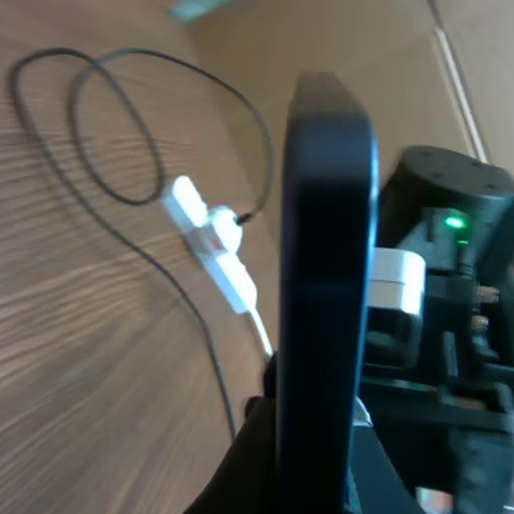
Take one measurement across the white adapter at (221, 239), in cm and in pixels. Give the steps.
Physical size ≈ 6.7 cm
Opposite edges: (198, 255), (240, 227)
Size in pixels = √((240 − 198)² + (255 − 227)²) = 50 px
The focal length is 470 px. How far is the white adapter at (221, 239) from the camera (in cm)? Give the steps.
Depth = focal length × physical size ÷ size in pixels = 470 × 6.7 ÷ 50 = 63.0 cm
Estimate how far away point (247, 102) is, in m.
0.957
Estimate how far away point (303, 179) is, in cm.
4.8
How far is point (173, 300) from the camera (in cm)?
52.0
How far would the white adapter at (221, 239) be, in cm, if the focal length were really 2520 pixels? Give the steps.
Depth = focal length × physical size ÷ size in pixels = 2520 × 6.7 ÷ 50 = 337.7 cm
